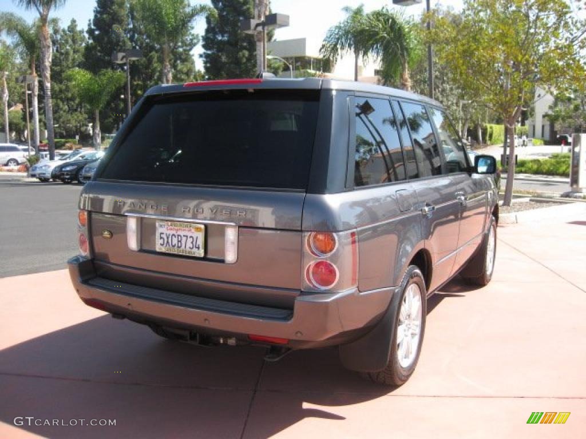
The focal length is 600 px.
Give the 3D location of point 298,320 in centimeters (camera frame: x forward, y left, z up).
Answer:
(312, -3, -53)

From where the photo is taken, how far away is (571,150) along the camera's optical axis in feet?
55.7

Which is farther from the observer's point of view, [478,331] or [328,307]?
[478,331]

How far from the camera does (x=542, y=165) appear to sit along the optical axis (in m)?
29.2

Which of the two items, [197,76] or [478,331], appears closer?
[478,331]

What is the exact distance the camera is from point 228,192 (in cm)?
335

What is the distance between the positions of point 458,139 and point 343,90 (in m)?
2.44

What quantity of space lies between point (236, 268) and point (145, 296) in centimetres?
65

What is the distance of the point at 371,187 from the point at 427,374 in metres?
1.53

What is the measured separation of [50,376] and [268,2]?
19084mm

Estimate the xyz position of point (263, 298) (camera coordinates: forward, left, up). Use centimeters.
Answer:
(330, 16, -44)

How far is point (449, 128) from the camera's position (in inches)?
218

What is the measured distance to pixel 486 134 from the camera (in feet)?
199

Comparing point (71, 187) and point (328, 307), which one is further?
point (71, 187)

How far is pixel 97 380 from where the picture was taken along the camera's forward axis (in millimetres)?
4098

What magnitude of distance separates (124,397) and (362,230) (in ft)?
6.26

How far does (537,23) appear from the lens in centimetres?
1242

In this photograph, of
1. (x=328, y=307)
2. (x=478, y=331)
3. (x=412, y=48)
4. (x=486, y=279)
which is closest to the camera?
(x=328, y=307)

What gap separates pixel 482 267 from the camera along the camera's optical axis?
20.8 ft

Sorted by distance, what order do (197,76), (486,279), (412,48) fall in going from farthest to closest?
(197,76), (412,48), (486,279)

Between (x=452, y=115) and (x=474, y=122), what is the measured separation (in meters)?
7.69

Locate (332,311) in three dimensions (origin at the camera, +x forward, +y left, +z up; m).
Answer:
(3.13, -0.21, -0.48)

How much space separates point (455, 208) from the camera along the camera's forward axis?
4852 mm
